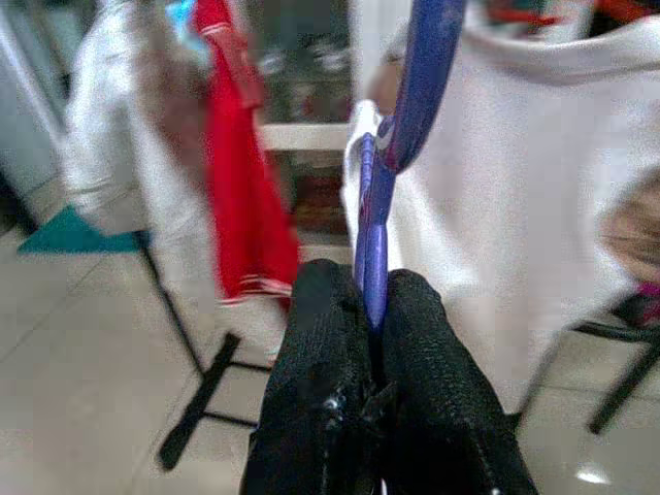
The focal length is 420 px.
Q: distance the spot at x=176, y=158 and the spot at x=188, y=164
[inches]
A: 0.5 inches
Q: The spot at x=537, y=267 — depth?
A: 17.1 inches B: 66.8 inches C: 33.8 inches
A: A
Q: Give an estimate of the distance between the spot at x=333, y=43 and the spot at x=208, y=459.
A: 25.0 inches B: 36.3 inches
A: B
